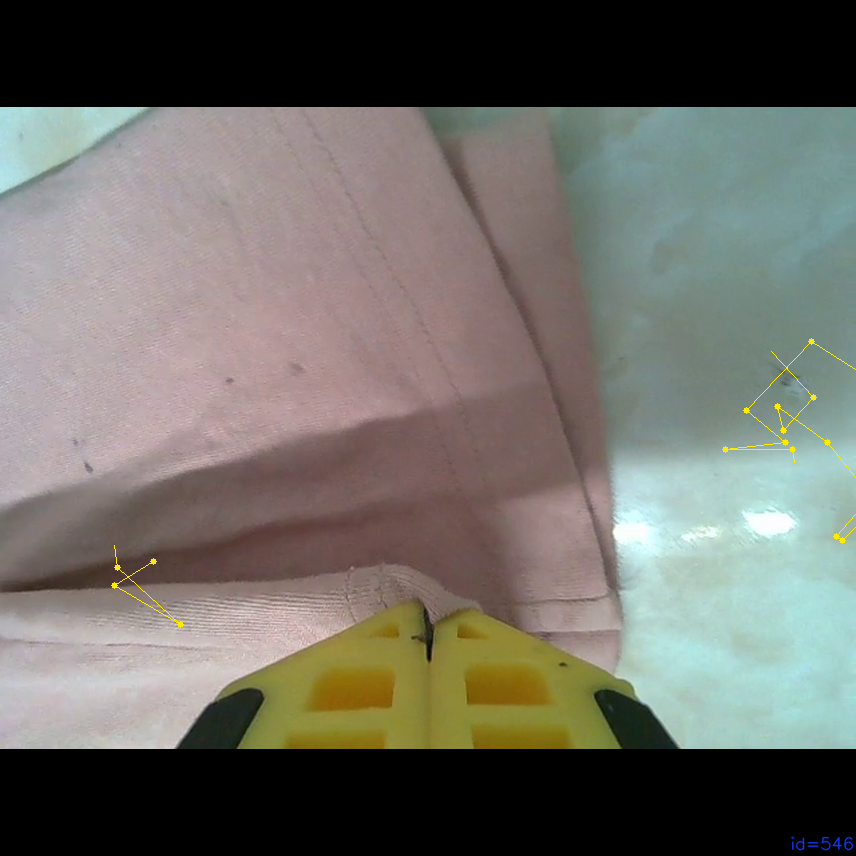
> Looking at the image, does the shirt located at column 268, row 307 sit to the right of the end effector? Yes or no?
no
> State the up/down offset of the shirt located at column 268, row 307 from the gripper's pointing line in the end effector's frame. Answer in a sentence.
In the tool frame, the up-or-down offset from the tool line to the shirt located at column 268, row 307 is 0.045 m up.
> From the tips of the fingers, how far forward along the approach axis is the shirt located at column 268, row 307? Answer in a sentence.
Moving straight along its axis, the tool tip reaches the level of the shirt located at column 268, row 307 after 0.057 m.
